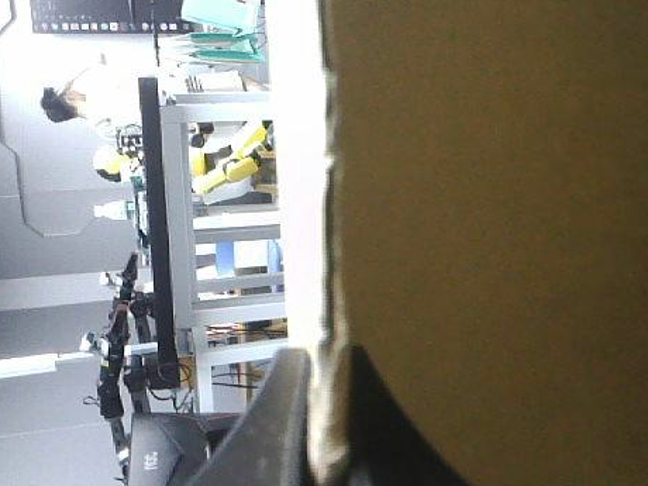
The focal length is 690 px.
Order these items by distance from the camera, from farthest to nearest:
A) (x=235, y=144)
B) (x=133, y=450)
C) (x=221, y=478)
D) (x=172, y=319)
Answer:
(x=235, y=144)
(x=172, y=319)
(x=133, y=450)
(x=221, y=478)

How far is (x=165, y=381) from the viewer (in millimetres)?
2011

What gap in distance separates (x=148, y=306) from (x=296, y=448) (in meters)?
2.422

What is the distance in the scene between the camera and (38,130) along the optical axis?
5.367 metres

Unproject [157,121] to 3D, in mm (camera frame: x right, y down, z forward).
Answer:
(-431, -314, 1786)

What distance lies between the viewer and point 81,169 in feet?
18.124

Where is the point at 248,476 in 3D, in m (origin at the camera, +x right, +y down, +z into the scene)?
(-0.008, 0.026, 0.079)

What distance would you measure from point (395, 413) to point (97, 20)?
18.315 feet

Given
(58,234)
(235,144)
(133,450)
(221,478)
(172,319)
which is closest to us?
(221,478)

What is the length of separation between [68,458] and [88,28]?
120.11 inches

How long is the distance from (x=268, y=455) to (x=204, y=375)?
203.8 centimetres

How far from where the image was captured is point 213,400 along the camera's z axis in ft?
6.881

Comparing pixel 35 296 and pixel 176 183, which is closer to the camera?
pixel 176 183

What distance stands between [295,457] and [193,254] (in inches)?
75.28

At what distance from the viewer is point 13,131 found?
5.331 meters

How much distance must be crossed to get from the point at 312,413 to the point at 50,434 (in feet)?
15.390

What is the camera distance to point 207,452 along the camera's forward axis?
1.563 metres

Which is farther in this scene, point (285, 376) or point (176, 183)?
point (176, 183)

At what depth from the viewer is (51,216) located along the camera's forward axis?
560.2cm

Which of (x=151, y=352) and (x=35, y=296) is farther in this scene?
(x=35, y=296)

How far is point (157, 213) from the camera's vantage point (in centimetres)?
186.0

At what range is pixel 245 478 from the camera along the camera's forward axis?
3.09 inches

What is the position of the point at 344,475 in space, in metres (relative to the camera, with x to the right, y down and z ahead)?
(0.002, 0.027, 0.084)
